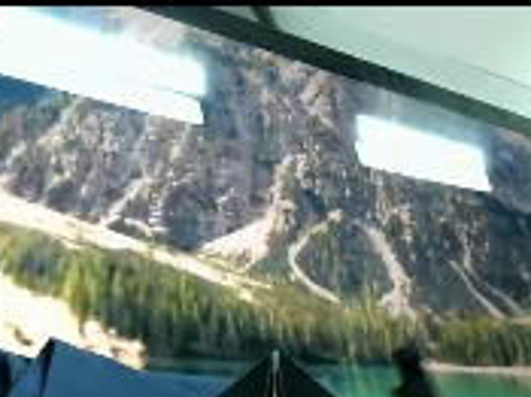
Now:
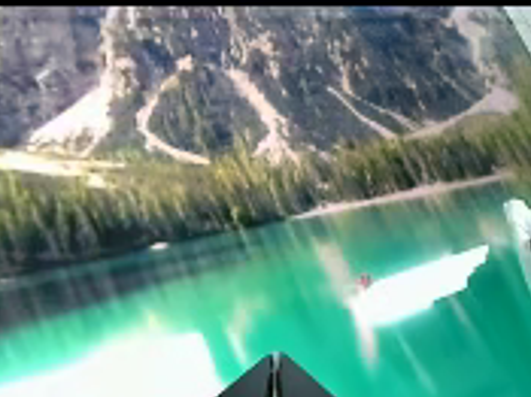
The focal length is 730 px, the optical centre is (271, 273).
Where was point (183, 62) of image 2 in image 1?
[334, 213]
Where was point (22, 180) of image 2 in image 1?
[190, 280]
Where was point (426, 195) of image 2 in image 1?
[519, 376]
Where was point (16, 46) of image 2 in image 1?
[207, 173]
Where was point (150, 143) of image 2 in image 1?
[294, 274]
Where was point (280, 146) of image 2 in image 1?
[401, 302]
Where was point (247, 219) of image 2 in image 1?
[361, 357]
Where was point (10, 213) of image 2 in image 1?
[177, 305]
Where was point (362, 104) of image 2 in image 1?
[478, 282]
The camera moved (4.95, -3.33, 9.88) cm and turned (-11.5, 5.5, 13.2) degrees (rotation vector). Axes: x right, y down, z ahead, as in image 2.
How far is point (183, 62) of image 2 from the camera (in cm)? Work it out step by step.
Same point in image 1: (334, 213)
Lens distortion: small
Corrected for the turn = (334, 213) rotated by (11.5, -5.5, -13.2) degrees = (232, 57)
Parallax in x = 232 - 183 = 49 px
Pixels from centre = 232 - 271 = -39 px
Depth = (focal length * move right - pixels from centre * move ahead) / parallax = (730 * 4.95 - (-39) * 9.88) / 49 = (3613.5 - (-385.32)) / 49 = 3998.82 / 49 = 81.6 cm
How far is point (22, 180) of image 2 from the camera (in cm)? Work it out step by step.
Same point in image 1: (190, 280)
Lens distortion: small
Corrected for the turn = (190, 280) rotated by (11.5, -5.5, -13.2) degrees = (103, 159)
Parallax in x = 103 - 22 = 81 px
Pixels from centre = 103 - 271 = -168 px
Depth = (focal length * move right - pixels from centre * move ahead) / parallax = (730 * 4.95 - (-168) * 9.88) / 81 = (3613.5 - (-1659.84)) / 81 = 5273.34 / 81 = 65.1 cm
